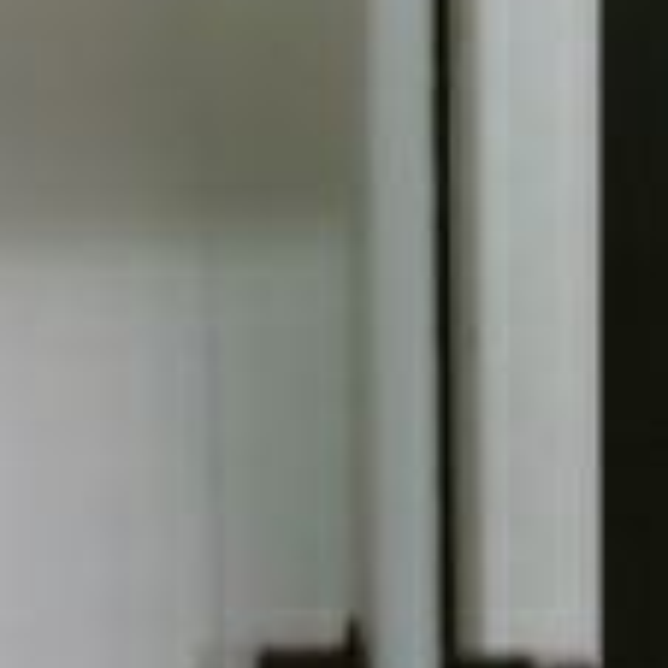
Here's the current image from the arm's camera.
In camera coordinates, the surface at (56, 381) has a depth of 135 mm.
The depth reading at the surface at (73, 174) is 131 mm.
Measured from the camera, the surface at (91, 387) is 135 mm away.
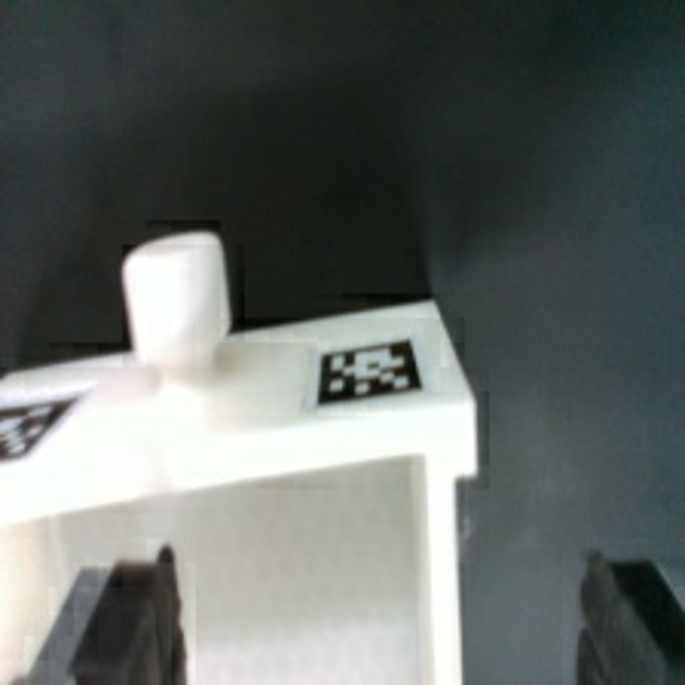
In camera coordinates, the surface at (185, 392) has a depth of 98 mm.
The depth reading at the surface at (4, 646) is 128 mm.
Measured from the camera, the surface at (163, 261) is 89 mm away.
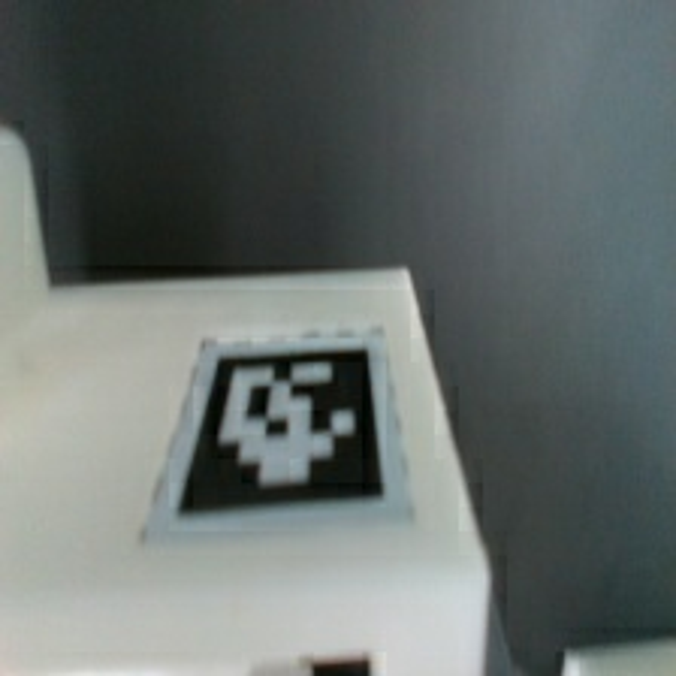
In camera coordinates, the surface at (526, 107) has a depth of 127 mm.
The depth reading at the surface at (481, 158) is 128 mm.
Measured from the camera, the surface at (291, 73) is 116 mm away.
